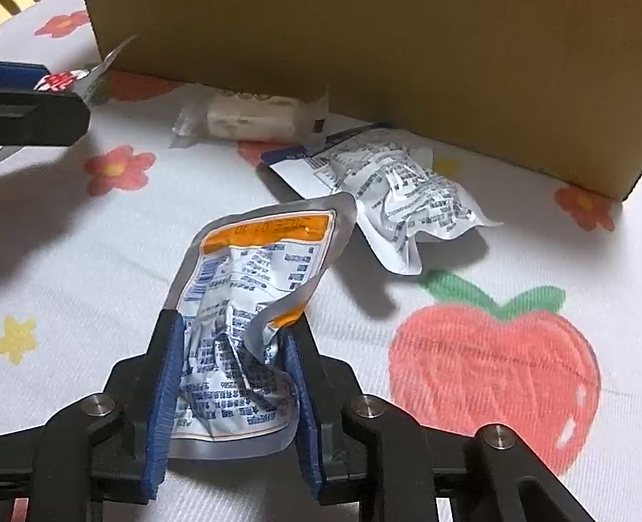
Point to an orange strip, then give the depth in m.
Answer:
(248, 293), 0.113 m

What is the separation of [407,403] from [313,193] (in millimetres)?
81

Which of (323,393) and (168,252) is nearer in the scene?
(323,393)

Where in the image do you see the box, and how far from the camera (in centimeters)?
[384, 21], 15.5 centimeters

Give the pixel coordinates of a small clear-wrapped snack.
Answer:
(248, 113)

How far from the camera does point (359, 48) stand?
0.558ft

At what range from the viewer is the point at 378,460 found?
71 mm

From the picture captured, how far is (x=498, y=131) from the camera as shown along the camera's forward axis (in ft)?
0.58

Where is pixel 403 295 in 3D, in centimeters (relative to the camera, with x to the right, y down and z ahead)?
(2.8, 1.2, 14.6)

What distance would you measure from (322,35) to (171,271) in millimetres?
116

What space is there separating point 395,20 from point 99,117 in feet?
0.50

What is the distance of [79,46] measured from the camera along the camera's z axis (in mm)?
251

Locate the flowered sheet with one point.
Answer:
(598, 378)

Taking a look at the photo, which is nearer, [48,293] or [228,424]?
[228,424]

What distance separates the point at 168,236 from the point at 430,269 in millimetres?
96

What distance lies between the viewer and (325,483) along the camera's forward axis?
0.07 m

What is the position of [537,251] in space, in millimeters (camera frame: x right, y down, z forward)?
(87, -1, 161)

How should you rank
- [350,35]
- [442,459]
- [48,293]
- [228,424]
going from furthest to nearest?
[350,35]
[48,293]
[228,424]
[442,459]

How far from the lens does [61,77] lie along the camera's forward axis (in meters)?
0.14

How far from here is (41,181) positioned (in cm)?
16.7

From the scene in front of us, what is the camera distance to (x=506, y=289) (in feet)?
0.49
